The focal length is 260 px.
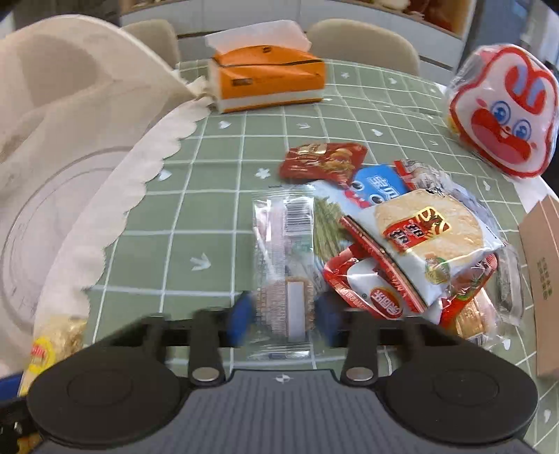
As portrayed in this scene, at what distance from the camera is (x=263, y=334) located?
5.87 inches

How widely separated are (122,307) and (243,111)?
0.281 metres

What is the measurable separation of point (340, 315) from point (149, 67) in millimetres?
388

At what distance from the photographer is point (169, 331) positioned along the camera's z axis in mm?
77

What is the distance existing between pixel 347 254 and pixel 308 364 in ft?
0.252

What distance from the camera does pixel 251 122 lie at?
306 mm

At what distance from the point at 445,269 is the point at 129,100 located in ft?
1.609

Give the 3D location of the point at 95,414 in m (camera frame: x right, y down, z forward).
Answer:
(-0.039, 0.037, 0.034)

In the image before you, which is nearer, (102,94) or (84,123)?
(84,123)

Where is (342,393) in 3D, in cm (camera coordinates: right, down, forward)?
(1.4, 3.6, 5.1)

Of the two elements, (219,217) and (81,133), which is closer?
(219,217)

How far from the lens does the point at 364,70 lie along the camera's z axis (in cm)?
41.0

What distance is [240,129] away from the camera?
29.5 cm

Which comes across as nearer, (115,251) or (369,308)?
(369,308)

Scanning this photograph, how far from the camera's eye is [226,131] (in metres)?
0.290

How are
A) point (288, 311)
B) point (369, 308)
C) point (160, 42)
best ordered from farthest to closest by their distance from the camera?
point (160, 42)
point (369, 308)
point (288, 311)

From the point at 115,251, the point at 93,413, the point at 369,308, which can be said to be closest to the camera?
the point at 93,413

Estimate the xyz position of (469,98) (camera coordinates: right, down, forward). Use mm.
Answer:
(283, -209, 278)

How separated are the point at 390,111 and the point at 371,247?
0.311m

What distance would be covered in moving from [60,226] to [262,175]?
221 mm

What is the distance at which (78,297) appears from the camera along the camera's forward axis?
14.9 cm

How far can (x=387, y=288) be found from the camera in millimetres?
152

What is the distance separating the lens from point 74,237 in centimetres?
16.5
